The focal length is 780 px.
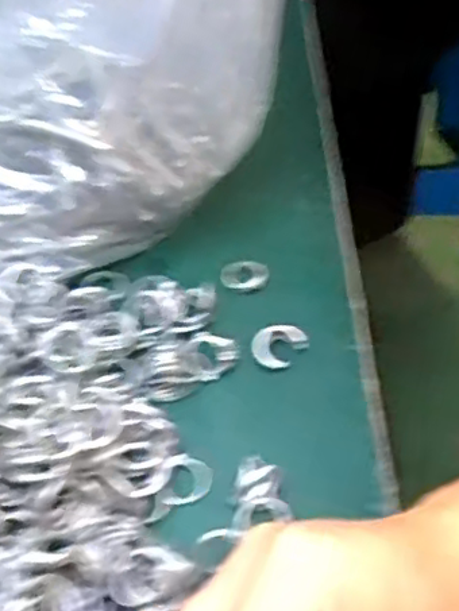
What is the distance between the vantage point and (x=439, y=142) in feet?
5.272

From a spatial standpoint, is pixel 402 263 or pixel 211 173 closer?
pixel 211 173

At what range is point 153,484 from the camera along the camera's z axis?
370 millimetres

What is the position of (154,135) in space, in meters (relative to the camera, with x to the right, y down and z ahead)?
(-0.044, -0.100, 0.454)

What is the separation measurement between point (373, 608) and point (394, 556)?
1.6cm

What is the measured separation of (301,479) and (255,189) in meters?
0.204

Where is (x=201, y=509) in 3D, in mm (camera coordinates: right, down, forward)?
(-13, 95, 370)

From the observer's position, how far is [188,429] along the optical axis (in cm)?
39.7

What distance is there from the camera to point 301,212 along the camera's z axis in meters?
0.497

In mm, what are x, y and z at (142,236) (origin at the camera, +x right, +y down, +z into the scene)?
(-52, -42, 467)

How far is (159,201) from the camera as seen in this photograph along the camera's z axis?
1.467 feet

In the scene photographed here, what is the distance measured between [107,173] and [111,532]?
0.629 ft

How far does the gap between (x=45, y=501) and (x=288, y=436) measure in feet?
0.411

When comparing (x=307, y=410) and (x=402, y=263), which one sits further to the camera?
(x=402, y=263)

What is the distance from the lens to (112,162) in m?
0.427

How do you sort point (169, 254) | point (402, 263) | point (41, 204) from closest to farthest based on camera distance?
point (41, 204) → point (169, 254) → point (402, 263)

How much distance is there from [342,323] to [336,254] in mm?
59

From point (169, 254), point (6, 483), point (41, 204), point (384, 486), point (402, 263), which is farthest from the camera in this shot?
point (402, 263)

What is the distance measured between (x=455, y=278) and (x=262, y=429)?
1.005m

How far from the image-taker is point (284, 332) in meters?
0.421

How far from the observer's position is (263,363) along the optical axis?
1.359 feet

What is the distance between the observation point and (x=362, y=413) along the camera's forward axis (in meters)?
0.393

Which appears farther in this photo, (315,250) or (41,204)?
(315,250)
